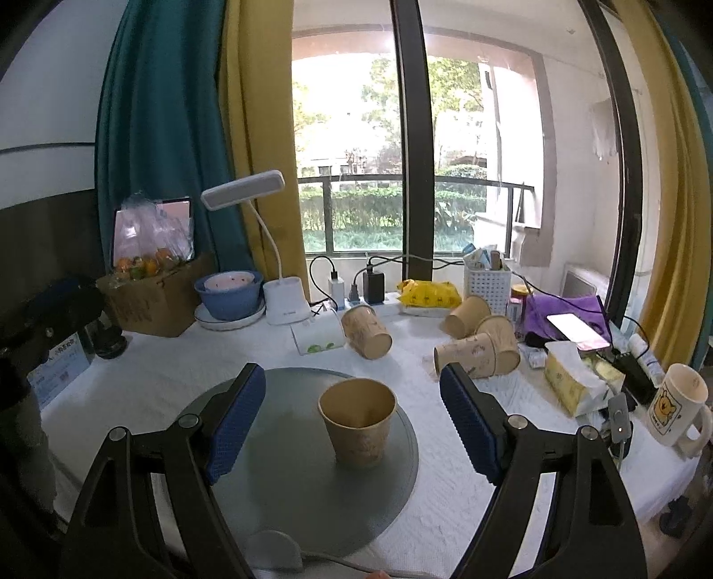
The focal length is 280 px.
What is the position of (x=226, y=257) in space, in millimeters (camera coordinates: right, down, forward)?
(-310, -88, 629)

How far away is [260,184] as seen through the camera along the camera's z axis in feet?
1.365

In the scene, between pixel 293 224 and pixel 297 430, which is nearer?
pixel 297 430

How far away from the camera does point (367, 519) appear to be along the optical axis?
191mm

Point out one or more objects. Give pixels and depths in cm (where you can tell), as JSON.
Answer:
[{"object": "cup", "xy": [358, 422]}, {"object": "yellow tissue pack", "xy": [575, 383], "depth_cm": 25.2}, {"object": "white ceramic mug", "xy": [677, 409]}]

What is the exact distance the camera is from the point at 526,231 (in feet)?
6.191

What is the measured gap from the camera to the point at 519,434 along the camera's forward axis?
65 millimetres

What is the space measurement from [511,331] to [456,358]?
120 mm

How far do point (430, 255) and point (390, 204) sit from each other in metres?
1.332

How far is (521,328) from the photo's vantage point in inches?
19.05

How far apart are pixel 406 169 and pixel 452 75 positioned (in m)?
1.833

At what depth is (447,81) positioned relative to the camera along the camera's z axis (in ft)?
5.318

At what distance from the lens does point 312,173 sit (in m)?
1.879

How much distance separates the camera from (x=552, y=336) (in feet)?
1.338

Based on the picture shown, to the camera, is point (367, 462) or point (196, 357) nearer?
point (367, 462)

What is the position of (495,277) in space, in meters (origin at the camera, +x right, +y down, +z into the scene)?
(0.296, -0.031, 0.512)

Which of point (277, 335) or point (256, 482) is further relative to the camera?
point (277, 335)

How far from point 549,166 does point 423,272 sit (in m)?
1.770
